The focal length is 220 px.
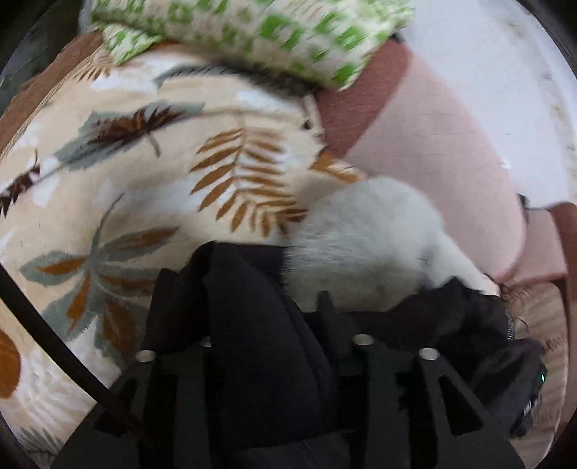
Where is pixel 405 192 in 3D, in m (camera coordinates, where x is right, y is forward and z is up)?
(0.121, 0.200, 0.049)

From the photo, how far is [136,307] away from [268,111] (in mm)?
269

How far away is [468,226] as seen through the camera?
1.175 ft

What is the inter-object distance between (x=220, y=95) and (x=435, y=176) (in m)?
0.359

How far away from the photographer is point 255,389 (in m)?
0.064

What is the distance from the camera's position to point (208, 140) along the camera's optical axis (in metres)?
0.213

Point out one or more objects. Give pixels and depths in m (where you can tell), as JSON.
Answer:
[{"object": "leaf-patterned blanket", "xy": [144, 187], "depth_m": 0.172}, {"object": "black coat", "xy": [252, 324]}, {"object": "white fur collar", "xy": [364, 245], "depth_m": 0.179}, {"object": "pink sofa backrest", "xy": [432, 152], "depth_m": 0.287}, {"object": "green-and-white checked cloth", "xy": [270, 33]}, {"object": "dark cable", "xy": [53, 346]}]

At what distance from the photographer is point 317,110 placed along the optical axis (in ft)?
1.021

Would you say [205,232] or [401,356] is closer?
[401,356]

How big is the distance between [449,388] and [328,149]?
1.094 ft

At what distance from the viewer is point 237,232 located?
0.672 feet

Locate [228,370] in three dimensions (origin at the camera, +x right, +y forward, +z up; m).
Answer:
(-0.022, 0.070, -0.048)

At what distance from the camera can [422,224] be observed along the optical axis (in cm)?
20.6

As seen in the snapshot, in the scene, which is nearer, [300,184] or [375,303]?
[375,303]

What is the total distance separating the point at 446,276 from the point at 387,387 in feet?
0.730

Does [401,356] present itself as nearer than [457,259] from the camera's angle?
Yes

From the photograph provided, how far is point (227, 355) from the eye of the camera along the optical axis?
76 millimetres

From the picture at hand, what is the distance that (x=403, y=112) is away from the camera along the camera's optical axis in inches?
10.38
